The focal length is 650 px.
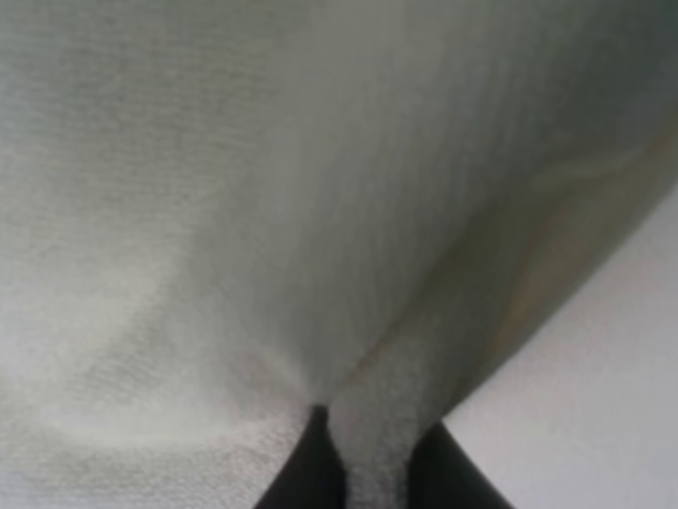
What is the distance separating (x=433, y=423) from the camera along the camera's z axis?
10.5 centimetres

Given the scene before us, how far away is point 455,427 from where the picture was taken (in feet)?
0.394

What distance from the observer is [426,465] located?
0.302ft

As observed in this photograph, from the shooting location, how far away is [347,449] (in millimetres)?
96

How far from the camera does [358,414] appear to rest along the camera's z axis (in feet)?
0.334

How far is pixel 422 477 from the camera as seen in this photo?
3.53 inches
